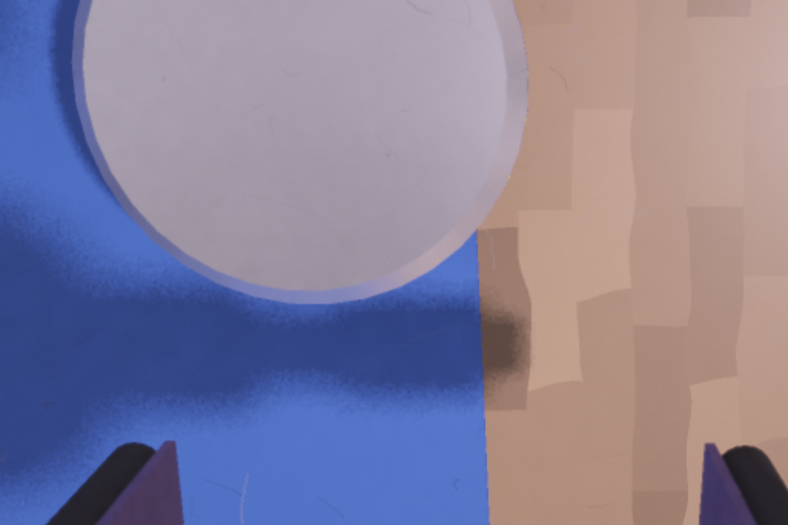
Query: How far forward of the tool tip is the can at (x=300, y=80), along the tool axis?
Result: 3.0 cm more.
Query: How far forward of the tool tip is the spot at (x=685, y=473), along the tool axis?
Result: 6.4 cm more.
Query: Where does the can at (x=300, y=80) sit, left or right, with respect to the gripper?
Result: Should be left.
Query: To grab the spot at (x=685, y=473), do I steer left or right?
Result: The answer is right.
